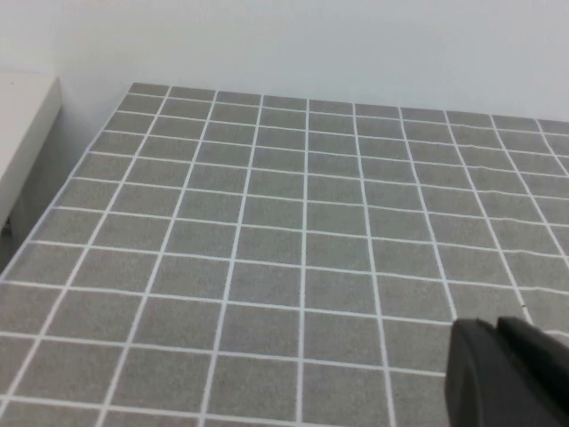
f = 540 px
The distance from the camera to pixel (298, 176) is 433 millimetres.
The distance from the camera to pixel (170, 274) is 337 millimetres.
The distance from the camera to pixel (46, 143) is 573 millimetres.
